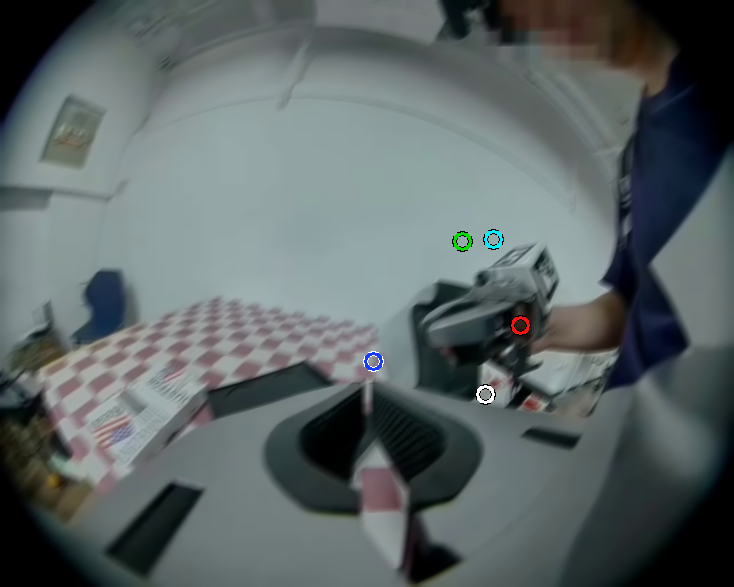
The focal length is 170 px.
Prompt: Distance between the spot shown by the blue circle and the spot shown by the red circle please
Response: Around 20.9 in

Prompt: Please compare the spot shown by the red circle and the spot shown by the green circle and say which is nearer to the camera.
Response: The spot shown by the red circle

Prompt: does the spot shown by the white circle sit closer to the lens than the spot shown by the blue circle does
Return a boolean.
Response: False

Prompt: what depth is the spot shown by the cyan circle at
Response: Around 37.8 in

